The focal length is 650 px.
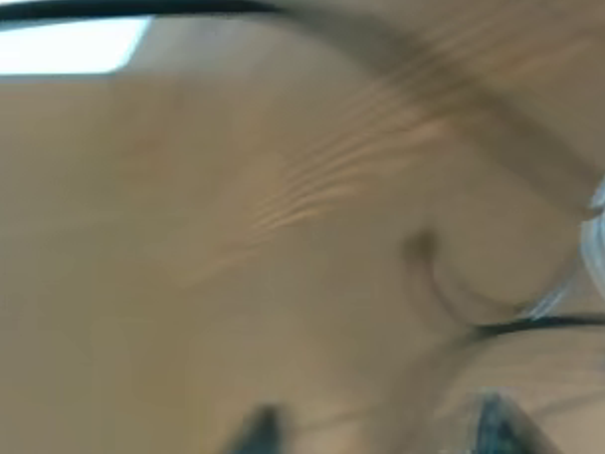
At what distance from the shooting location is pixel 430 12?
1.428 feet

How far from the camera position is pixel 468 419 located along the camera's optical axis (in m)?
0.466

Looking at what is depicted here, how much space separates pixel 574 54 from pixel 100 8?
64.7 cm

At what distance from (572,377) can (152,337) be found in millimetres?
665

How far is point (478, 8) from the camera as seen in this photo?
1.308 ft

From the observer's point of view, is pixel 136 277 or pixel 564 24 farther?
pixel 136 277

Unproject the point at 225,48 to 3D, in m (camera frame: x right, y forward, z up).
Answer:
(-0.080, 0.702, 0.190)

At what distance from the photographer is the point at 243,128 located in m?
0.696

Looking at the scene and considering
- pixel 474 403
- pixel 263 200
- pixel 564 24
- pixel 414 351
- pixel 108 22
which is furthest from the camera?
pixel 108 22

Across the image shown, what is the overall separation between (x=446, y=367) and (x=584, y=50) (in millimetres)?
249

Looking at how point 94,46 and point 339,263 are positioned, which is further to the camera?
point 94,46

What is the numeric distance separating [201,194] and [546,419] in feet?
1.727

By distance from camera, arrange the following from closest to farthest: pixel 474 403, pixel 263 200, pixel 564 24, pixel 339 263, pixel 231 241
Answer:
pixel 564 24 < pixel 474 403 < pixel 339 263 < pixel 263 200 < pixel 231 241

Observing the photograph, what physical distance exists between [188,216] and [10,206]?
233 millimetres

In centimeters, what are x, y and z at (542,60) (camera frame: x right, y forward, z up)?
(14.0, 36.4, 9.7)

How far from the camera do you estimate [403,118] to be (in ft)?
1.564

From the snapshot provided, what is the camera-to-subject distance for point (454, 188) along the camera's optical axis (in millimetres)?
443

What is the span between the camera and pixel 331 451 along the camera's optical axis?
0.647m

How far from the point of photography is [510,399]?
42.7cm

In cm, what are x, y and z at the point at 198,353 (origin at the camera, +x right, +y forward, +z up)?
(-14.4, 92.3, -17.7)

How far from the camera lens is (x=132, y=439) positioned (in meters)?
0.877

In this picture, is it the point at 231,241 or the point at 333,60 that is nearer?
the point at 333,60

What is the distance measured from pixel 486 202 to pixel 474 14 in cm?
12.0
